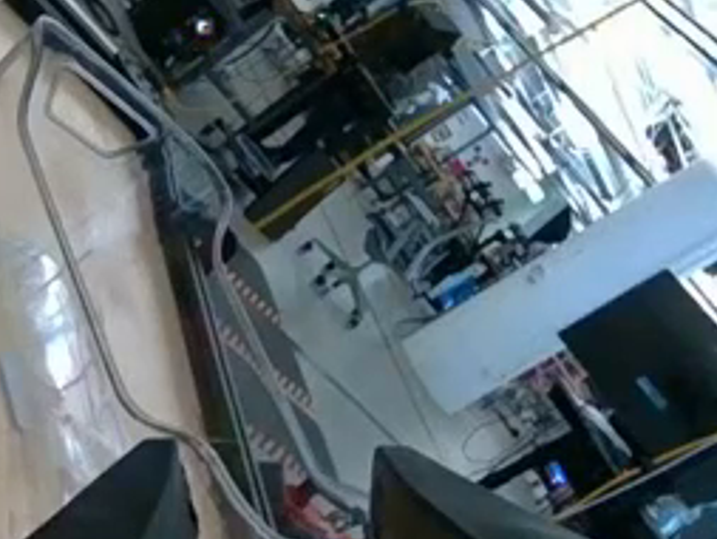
Input: How far back from the lens is the point at (658, 211) in feet? Digits only.
Output: 14.7
Input: How far back from the lens is the point at (454, 151) in feet? Digits only.
Output: 15.5
Input: How far back from the lens is the point at (695, 330) in feet? Digits only.
Output: 10.3
Input: How far back from the lens is the point at (310, 273) in feet? Digits only.
Output: 15.1
Input: How far back from the lens is the point at (174, 154) in feet? Digits only.
Output: 2.6
